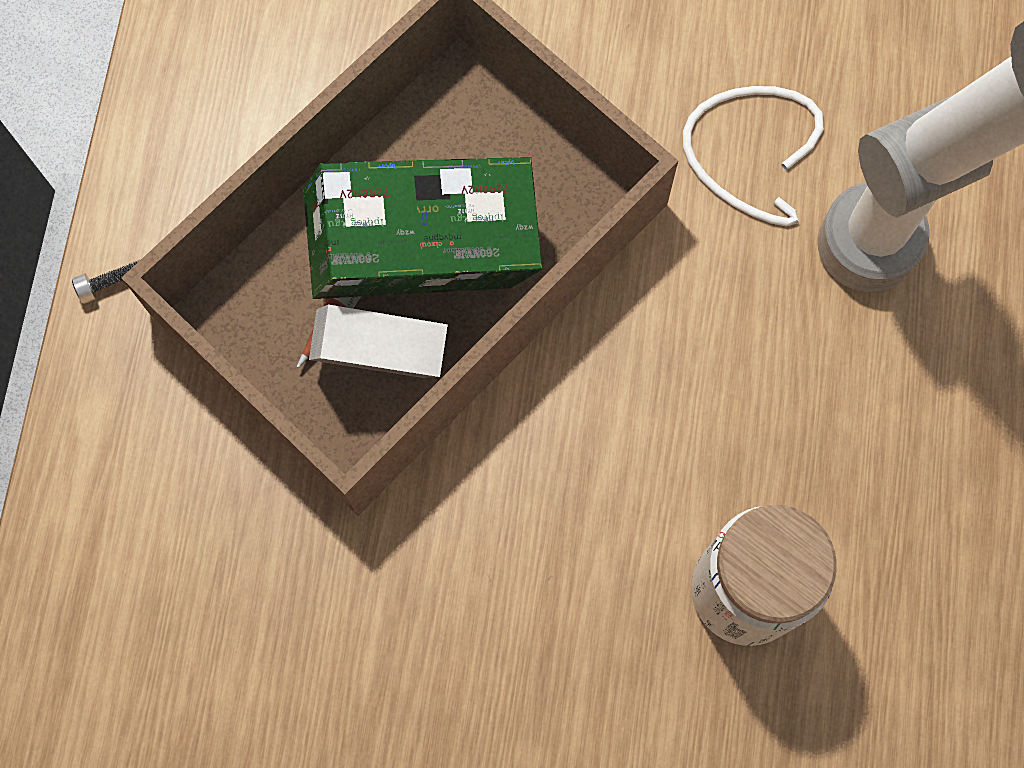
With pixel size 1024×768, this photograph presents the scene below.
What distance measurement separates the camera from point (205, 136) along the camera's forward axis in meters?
1.044

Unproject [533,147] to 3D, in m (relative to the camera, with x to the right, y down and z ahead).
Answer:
(0.015, -0.164, 1.038)

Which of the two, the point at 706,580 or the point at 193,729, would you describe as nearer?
the point at 706,580

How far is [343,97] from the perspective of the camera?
981mm

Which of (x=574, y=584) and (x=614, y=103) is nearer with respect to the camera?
(x=574, y=584)

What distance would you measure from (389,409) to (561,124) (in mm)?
234

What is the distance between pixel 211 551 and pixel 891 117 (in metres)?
0.552

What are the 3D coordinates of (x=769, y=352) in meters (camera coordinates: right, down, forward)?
(0.172, -0.021, 1.001)

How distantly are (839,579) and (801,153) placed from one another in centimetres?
29.4

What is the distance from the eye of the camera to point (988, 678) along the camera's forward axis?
0.945 meters

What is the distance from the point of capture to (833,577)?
2.748 ft

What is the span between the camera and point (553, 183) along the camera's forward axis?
103.1 centimetres

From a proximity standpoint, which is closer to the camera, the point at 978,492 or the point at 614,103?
the point at 978,492

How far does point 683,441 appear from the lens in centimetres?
98.6

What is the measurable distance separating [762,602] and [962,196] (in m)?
0.361

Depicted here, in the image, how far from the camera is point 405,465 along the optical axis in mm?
976

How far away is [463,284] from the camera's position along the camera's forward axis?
0.972 metres

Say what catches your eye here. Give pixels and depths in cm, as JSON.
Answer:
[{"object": "block", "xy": [378, 341], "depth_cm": 93.4}, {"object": "jar", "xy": [764, 575], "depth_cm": 83.7}]
